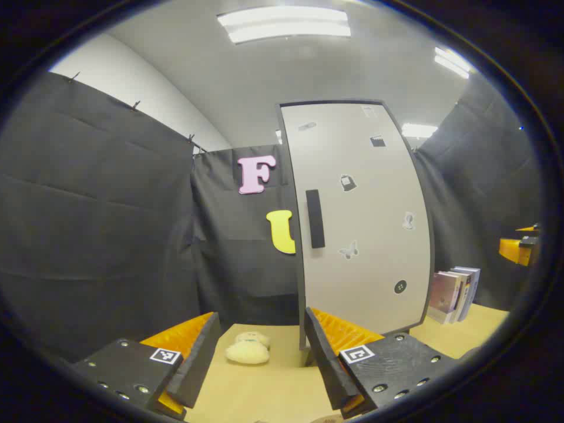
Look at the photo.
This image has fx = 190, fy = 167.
the cream plush toy @ (248, 348) ↔ the point at (332, 217) distance: 56.5 cm.
the point at (174, 304) ↔ the point at (295, 144) distance: 112.3 cm.
the point at (312, 156) ↔ the point at (379, 219) distance: 25.2 cm.
the point at (269, 251) ↔ the point at (232, 321) distance: 60.4 cm.
camera depth of the point at (332, 217): 44.4 cm.
camera proximity the point at (269, 251) vs the cream plush toy @ (248, 348): The cream plush toy @ (248, 348).
range to the point at (379, 219): 41.6 cm.
